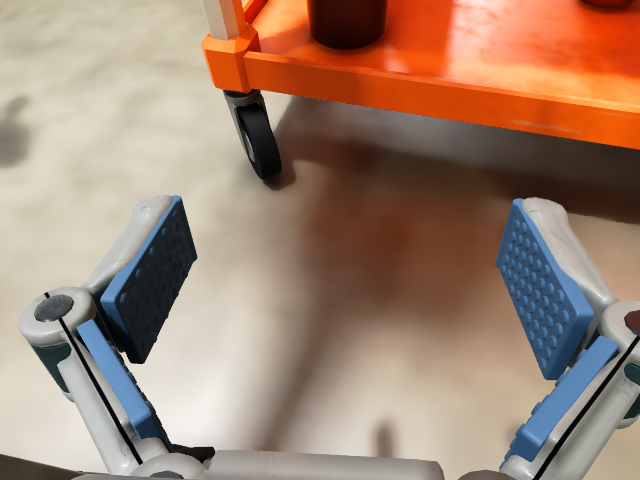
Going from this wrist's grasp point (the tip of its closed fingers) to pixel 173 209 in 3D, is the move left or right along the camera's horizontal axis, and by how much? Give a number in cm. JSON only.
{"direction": "left", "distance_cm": 4.9}

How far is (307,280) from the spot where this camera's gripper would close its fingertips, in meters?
0.36

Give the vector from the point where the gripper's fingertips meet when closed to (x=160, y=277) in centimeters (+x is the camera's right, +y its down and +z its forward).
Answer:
(-5.0, 1.4, -1.7)

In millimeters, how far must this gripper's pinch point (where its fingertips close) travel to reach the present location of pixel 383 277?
367

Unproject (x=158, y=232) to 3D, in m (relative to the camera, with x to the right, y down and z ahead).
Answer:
(-0.044, -0.002, 0.118)

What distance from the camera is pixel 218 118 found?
2.180ft

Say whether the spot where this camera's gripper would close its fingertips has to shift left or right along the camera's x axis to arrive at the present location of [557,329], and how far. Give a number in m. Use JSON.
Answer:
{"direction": "right", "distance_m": 0.046}

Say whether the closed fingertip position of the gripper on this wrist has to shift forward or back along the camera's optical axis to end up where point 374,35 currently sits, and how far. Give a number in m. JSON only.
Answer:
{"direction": "forward", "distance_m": 0.344}

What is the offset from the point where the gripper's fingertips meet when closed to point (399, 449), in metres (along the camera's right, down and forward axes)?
(0.064, 0.192, 0.258)

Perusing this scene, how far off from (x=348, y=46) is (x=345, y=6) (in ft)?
0.14

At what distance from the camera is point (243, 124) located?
52.9cm

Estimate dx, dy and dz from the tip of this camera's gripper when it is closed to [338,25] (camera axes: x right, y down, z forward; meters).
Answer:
(0.012, -0.222, 0.326)

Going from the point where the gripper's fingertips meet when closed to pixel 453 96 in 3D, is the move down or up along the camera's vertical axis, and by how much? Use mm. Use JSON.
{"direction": "up", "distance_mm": 135}

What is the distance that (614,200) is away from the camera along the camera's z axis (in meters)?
0.54

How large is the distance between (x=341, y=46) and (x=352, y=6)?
0.147 feet

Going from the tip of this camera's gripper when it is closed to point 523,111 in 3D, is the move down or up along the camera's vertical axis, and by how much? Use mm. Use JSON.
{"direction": "up", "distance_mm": 117}

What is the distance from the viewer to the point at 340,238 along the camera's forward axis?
52.8 centimetres

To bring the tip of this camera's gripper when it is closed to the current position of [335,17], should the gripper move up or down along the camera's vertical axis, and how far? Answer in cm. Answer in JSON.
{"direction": "up", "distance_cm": 22.8}

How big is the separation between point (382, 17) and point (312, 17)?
76mm

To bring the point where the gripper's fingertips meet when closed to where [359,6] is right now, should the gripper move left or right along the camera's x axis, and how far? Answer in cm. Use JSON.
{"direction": "right", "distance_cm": 3.3}
